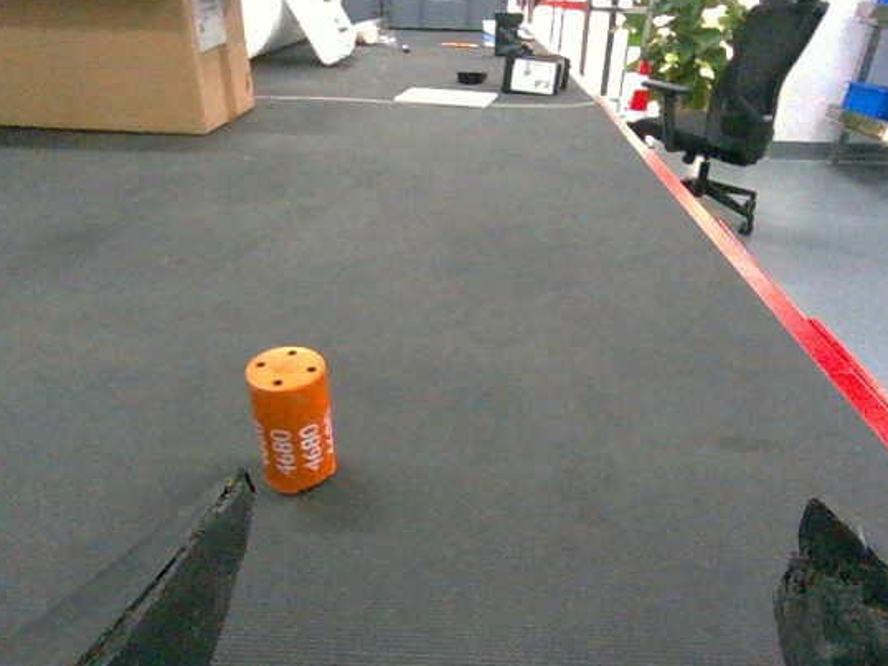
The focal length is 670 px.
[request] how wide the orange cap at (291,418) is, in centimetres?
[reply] Around 4.3 centimetres, I'd say.
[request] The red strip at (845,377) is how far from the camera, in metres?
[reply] 0.548 metres.
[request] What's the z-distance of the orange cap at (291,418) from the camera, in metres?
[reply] It's about 0.377 metres away.
